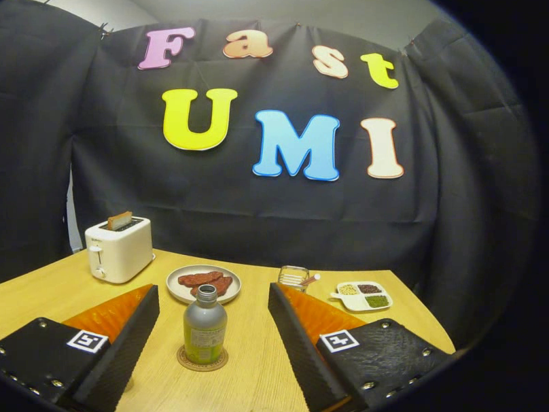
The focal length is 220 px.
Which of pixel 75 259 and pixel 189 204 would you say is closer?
pixel 75 259

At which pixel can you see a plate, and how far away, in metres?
[176,288], 0.468 metres

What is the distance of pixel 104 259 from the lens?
1.405ft

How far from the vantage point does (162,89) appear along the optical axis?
2.469 feet

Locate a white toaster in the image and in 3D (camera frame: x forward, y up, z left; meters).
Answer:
(118,249), at (0.446, -0.130, 0.380)

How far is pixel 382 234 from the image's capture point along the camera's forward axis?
31.13 inches

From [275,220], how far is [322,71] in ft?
2.377

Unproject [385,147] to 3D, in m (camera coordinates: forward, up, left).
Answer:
(0.774, 0.251, -0.453)

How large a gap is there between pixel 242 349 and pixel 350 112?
2.977 feet

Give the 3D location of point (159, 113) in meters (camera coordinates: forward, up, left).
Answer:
(0.761, 0.451, 0.457)

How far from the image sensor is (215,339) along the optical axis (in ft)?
0.809

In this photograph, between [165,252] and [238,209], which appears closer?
[165,252]

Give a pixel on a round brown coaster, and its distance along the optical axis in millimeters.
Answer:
(221, 360), 282 millimeters

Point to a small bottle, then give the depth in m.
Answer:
[204, 326], 0.231 m

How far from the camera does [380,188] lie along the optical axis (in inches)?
30.78

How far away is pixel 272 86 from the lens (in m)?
0.761

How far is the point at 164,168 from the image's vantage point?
0.779m

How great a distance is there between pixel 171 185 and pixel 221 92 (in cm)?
47.6

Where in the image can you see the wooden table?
[15, 300]

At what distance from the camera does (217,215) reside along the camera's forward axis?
2.601 ft

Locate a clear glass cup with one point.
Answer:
[293, 277]

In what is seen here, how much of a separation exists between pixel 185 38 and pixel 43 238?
1330 mm

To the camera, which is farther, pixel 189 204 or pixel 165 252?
pixel 189 204
